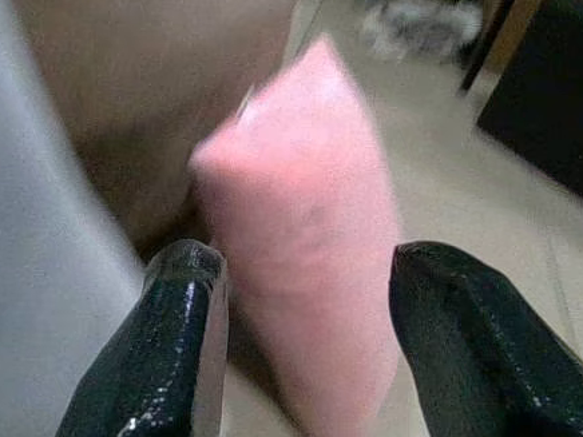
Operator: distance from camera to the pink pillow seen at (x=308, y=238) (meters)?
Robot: roughly 0.461 meters
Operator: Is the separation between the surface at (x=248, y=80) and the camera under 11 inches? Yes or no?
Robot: no
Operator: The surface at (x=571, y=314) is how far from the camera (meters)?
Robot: roughly 0.866 meters
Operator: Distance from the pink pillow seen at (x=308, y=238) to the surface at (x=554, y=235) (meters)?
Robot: roughly 0.723 meters
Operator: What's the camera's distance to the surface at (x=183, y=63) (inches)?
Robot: roughly 16.1 inches
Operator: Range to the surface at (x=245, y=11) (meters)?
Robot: roughly 0.488 meters
